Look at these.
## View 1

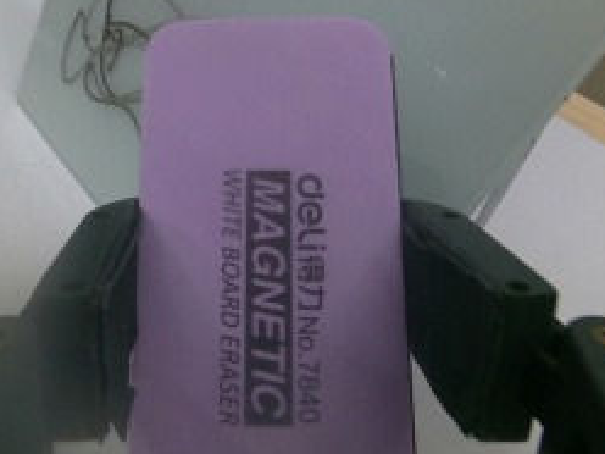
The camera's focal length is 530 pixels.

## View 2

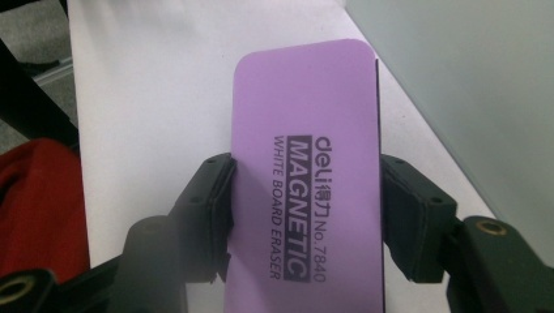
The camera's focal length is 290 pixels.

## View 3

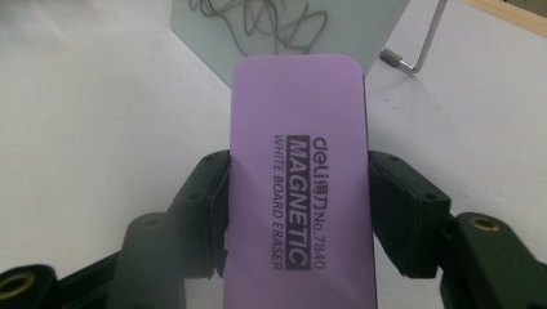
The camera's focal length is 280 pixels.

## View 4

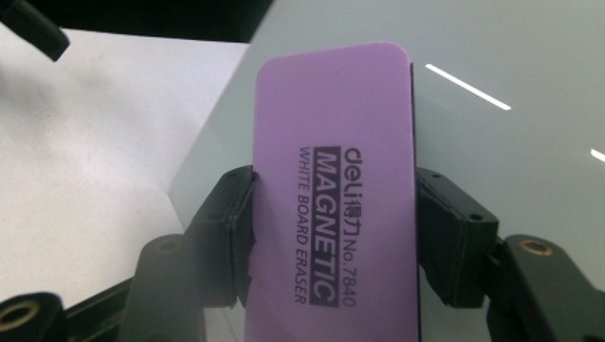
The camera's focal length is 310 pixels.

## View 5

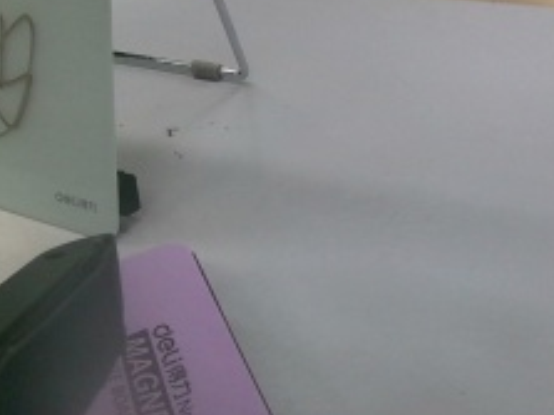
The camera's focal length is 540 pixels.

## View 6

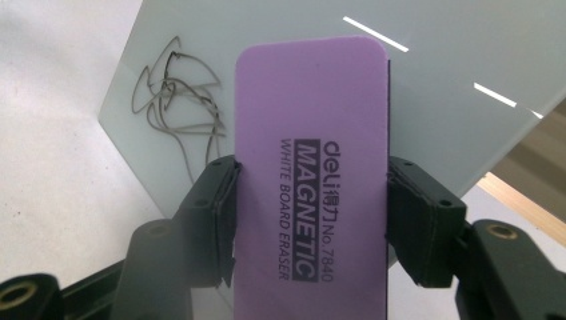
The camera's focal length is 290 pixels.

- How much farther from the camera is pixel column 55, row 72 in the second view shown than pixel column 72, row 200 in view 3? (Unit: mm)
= 1021
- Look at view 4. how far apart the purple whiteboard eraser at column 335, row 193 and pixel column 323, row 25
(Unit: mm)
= 108
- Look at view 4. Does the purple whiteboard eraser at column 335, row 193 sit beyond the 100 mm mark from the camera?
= no
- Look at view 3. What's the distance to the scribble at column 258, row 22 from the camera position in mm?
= 192
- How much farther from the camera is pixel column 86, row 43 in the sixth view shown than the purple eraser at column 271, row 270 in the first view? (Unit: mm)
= 213
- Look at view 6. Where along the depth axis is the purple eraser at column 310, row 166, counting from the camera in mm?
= 81
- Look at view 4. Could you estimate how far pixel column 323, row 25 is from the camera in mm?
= 154
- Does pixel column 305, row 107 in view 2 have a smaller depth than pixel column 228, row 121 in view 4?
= yes
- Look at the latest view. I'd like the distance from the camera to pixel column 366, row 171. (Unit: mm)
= 78
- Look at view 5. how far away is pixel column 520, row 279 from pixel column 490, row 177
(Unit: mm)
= 61
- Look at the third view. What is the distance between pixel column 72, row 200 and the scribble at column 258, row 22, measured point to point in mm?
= 165
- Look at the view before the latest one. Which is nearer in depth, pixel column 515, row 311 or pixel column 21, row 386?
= pixel column 21, row 386
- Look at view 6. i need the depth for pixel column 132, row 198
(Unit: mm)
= 186
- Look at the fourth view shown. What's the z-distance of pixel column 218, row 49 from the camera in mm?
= 449
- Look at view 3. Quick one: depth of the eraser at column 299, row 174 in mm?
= 83
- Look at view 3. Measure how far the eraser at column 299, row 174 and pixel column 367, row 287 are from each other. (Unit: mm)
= 36
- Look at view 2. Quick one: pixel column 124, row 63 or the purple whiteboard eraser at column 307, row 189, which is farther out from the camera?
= pixel column 124, row 63
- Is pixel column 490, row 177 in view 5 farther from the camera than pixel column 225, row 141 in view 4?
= yes
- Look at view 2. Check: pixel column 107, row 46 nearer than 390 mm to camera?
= yes
